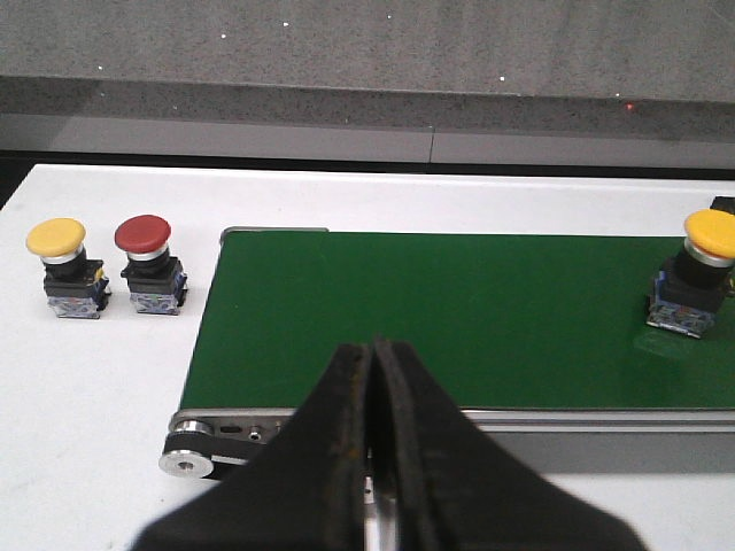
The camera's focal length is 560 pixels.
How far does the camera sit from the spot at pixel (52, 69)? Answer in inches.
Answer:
about 21.2 in
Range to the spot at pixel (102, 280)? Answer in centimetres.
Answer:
about 43.8 cm
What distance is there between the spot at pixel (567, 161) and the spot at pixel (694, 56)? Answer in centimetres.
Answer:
about 18.6 cm
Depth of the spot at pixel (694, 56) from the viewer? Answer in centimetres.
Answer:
about 62.2 cm
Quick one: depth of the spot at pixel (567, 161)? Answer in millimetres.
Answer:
about 604 mm
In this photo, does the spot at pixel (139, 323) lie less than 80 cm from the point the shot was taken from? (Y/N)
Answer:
Y
